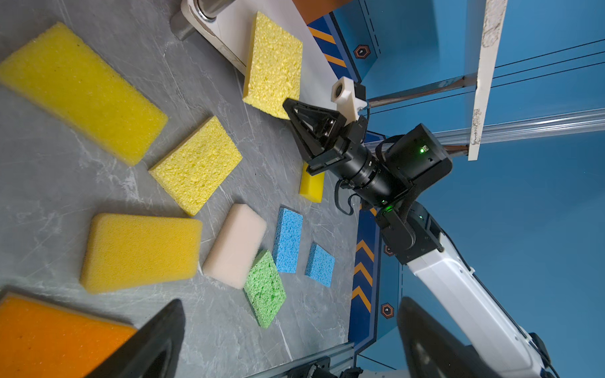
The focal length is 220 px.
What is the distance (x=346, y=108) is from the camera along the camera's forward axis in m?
0.34

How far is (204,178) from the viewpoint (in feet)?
1.02

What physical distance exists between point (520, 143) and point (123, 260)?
1084mm

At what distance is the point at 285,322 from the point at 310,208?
250 mm

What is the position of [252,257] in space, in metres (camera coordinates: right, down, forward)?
(-0.085, 0.107, 0.374)

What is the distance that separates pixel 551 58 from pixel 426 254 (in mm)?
646

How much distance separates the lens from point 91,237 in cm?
20.8

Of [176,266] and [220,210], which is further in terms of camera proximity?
[220,210]

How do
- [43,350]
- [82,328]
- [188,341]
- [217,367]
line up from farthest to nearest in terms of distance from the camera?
1. [217,367]
2. [188,341]
3. [82,328]
4. [43,350]

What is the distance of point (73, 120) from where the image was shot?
7.74 inches

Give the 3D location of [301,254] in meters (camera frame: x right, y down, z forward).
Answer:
(-0.004, 0.148, 0.551)

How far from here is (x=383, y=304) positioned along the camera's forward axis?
0.82 metres

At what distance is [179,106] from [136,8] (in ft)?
0.36

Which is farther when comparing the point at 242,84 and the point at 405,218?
the point at 242,84

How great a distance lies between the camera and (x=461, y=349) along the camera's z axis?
0.07 m

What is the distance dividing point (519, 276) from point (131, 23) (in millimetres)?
1013

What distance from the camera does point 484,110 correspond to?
1.109 feet

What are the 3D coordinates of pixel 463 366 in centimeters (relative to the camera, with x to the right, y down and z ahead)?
(4.4, 4.5, 6.5)

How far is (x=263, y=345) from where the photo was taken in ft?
1.42

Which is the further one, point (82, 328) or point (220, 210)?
point (220, 210)

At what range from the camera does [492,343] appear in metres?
0.30

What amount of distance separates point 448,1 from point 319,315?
0.76m

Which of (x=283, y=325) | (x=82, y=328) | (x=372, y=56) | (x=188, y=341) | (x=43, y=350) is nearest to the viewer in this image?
(x=43, y=350)
